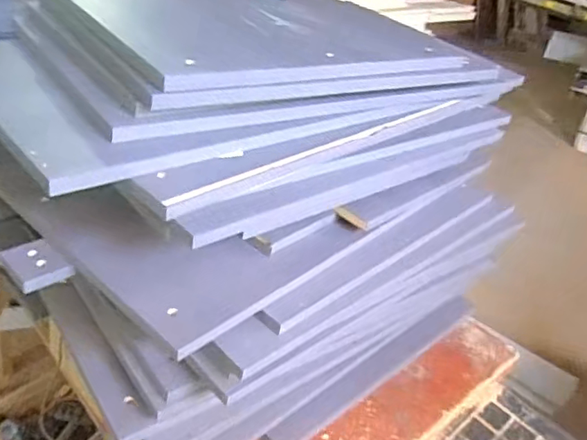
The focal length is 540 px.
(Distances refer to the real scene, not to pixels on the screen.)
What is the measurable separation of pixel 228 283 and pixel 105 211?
206mm

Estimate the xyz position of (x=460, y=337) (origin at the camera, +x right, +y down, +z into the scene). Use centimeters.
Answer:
(32.8, 23.0, 107.0)

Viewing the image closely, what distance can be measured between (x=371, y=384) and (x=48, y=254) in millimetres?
555

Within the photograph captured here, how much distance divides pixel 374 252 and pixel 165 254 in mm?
308

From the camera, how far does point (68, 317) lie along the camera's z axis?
2.685 feet

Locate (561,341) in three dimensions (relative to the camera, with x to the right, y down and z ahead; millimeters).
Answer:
(1108, 504, 2266)

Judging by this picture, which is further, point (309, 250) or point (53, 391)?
point (53, 391)

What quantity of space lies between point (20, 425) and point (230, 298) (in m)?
0.897

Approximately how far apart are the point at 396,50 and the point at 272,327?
0.608 meters

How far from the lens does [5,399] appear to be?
4.627ft

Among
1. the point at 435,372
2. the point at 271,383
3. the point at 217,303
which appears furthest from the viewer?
the point at 435,372

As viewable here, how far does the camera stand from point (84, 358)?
2.582 ft

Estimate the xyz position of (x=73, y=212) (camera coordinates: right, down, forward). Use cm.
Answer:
(-30.0, -1.0, 73.9)

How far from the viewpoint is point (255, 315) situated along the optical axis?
0.660 metres

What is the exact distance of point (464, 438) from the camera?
881mm

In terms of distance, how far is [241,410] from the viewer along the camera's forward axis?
72.2 centimetres

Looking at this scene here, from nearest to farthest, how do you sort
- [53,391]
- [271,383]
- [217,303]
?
[271,383], [217,303], [53,391]

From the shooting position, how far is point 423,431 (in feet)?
2.891

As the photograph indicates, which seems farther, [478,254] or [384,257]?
[478,254]

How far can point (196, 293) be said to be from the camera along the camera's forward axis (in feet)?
2.647

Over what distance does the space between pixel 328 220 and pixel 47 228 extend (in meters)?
0.401

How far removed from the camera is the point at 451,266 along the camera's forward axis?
97.5 centimetres

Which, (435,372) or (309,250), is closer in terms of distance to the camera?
(309,250)
